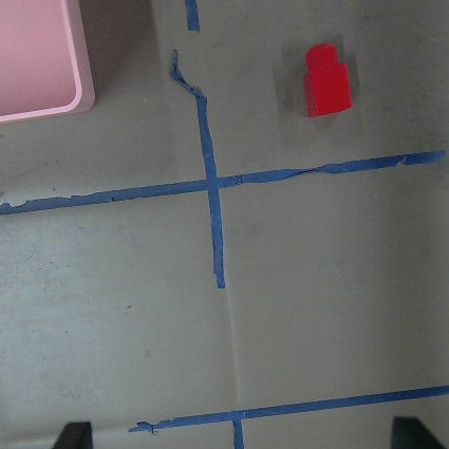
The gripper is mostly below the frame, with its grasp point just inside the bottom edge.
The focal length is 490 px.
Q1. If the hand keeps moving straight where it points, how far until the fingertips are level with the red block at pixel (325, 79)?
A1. ~275 mm

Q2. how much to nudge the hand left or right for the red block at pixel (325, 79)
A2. 91 mm right

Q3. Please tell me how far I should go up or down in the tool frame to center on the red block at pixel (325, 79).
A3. 175 mm up

